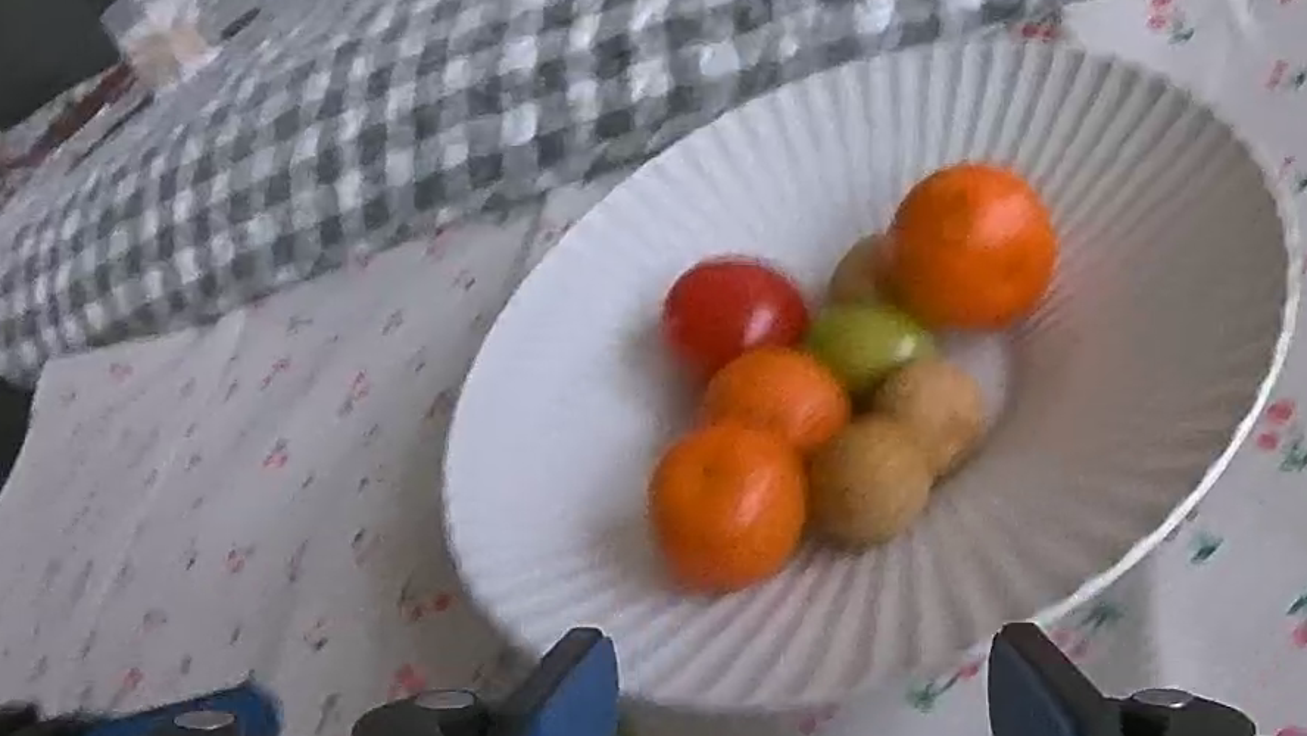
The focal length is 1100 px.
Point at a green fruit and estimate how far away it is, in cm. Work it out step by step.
Position in the image: (863, 342)
Endpoints: (834, 373), (897, 311)
Size in pixels = √((897 - 834)² + (373 - 311)²) = 88 px
Real size ≈ 2.2 cm
Distance from the camera = focal length × real size / size in pixels = 1100 × 2.2 / 88 = 27.5 cm
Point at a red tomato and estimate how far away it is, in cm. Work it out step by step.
Position in the image: (724, 308)
Endpoints: (665, 336), (794, 285)
Size in pixels = √((794 - 665)² + (336 - 285)²) = 139 px
Real size ≈ 3.6 cm
Distance from the camera = focal length × real size / size in pixels = 1100 × 3.6 / 139 = 28.5 cm
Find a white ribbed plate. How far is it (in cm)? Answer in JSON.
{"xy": [1141, 368], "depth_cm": 23.2}
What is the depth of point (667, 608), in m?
0.230
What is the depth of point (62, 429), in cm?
50.3
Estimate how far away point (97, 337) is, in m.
0.531
